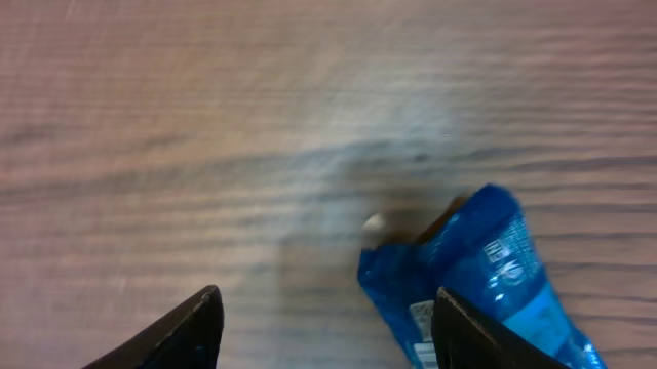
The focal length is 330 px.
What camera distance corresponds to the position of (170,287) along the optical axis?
5.66 inches

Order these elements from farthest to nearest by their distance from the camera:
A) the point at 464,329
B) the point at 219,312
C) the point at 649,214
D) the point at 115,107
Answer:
the point at 115,107, the point at 649,214, the point at 219,312, the point at 464,329

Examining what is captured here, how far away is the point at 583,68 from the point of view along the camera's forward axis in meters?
0.123

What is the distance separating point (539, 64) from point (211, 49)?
0.434 feet

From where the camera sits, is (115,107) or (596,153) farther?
(115,107)

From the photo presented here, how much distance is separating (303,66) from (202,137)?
53 millimetres

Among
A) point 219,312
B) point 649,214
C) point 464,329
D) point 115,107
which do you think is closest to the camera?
point 464,329

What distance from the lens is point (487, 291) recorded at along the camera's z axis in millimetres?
109

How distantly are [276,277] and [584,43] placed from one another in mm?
149

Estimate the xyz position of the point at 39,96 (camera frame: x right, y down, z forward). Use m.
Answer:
(-0.136, -0.041, 0.156)

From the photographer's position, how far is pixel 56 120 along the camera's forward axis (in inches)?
6.08

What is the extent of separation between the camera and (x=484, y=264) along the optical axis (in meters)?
0.110

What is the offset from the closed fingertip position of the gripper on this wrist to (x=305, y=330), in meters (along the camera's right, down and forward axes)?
(-0.008, 0.025, 0.040)

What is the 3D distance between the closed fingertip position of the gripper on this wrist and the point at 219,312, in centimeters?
3.0

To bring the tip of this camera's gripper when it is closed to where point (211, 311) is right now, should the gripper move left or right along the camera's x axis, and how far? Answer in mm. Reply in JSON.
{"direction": "left", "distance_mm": 30}

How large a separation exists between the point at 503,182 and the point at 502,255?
0.099 ft

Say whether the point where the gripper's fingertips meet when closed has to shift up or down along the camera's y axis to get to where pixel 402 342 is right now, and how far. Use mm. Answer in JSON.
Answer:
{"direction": "down", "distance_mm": 22}

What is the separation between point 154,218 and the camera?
146 mm

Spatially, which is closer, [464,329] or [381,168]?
[464,329]

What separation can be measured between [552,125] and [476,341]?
0.095 meters

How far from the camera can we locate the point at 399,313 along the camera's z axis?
4.58 inches

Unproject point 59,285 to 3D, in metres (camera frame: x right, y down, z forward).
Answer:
(-0.123, 0.047, 0.152)

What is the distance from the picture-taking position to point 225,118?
142 mm

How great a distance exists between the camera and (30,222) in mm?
155

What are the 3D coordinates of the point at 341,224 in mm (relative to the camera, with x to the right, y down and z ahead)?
(6, 17, 134)

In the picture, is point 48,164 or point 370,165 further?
point 48,164
